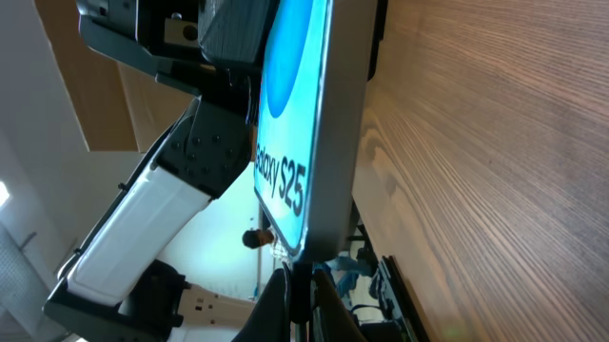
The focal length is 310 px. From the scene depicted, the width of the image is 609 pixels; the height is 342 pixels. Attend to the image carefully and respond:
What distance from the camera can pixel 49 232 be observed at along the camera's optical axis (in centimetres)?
253.9

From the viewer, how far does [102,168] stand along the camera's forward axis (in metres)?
2.59

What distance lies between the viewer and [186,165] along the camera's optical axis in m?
0.23

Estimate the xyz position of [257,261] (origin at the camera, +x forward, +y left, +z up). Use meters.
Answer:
(3.325, 0.475, -0.988)

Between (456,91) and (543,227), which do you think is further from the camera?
(456,91)

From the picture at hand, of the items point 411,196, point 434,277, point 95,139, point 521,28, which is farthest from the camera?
point 95,139

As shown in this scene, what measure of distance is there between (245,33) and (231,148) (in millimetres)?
136

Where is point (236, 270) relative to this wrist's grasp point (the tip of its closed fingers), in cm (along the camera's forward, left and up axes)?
(327.4, 71.0, -106.1)

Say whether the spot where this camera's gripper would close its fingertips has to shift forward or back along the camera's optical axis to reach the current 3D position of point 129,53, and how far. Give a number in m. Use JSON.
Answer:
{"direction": "forward", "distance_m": 0.098}

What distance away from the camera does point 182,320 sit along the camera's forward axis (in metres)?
0.35

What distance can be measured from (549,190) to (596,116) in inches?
2.63

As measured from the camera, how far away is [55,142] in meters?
2.38

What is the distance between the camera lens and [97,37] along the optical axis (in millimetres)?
187

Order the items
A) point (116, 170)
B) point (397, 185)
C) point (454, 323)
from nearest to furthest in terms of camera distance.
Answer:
1. point (454, 323)
2. point (397, 185)
3. point (116, 170)

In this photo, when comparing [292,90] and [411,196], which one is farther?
[411,196]

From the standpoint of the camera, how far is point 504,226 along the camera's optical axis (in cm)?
30.7

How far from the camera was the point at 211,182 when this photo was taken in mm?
239

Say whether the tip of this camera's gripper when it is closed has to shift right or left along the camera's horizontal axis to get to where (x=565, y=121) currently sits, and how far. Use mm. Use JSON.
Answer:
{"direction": "right", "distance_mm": 214}

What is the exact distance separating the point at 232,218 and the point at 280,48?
10.178 ft

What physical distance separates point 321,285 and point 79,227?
3.38 m

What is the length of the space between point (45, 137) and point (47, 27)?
7.021ft

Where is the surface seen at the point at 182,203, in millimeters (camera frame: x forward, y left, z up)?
(252, 98, -28)

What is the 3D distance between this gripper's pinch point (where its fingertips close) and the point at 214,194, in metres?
0.17

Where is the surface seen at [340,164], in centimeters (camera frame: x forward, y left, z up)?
(4.8, -0.6, 0.1)

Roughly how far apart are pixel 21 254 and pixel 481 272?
299.4 cm

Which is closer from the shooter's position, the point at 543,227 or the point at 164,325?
the point at 543,227

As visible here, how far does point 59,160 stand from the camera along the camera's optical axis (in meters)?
2.44
